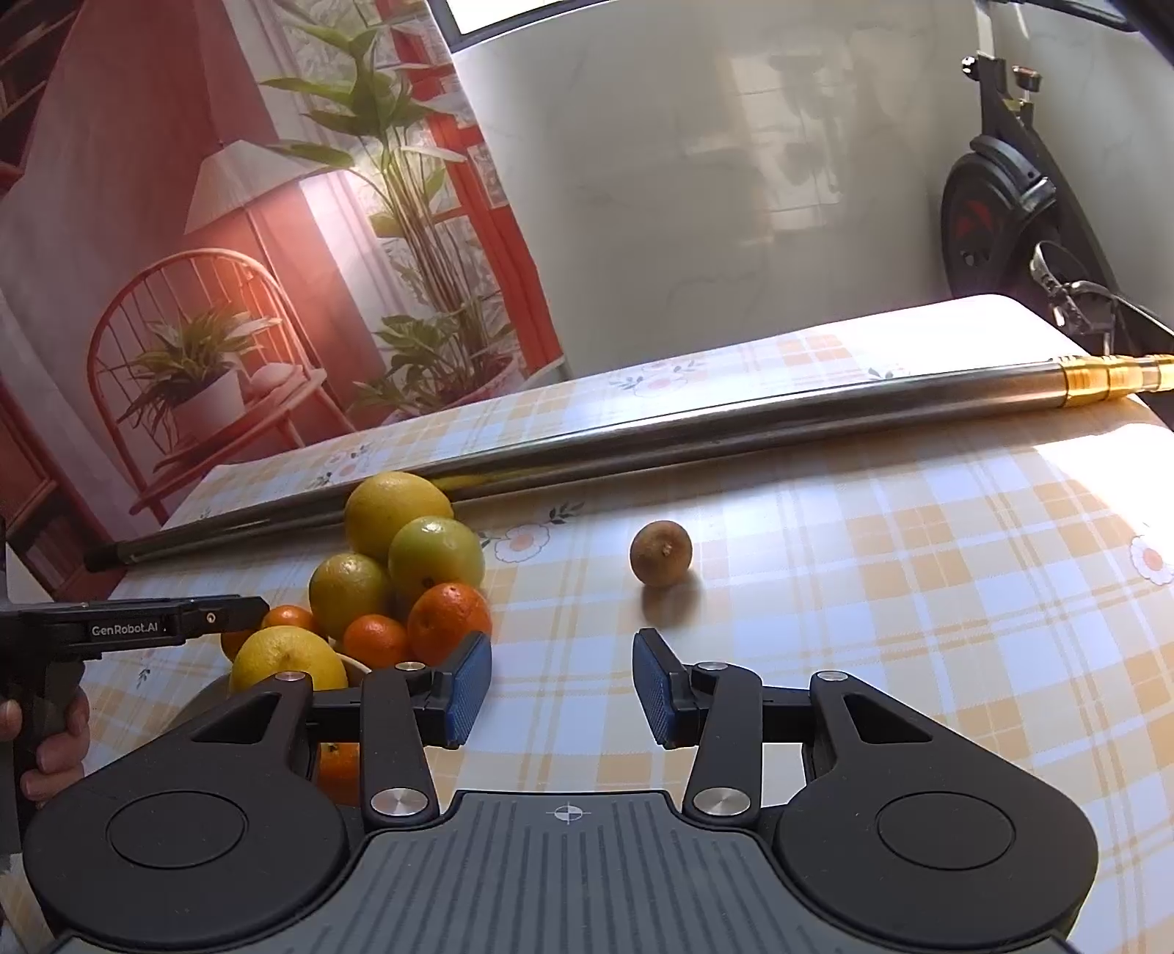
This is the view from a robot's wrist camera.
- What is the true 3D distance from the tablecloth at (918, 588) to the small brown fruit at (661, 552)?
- My estimate is 11.0 cm.
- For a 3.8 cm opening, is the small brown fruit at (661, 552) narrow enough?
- Yes
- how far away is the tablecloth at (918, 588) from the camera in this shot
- Looks like 18.6 cm.
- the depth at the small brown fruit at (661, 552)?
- 22.4 cm from the camera.
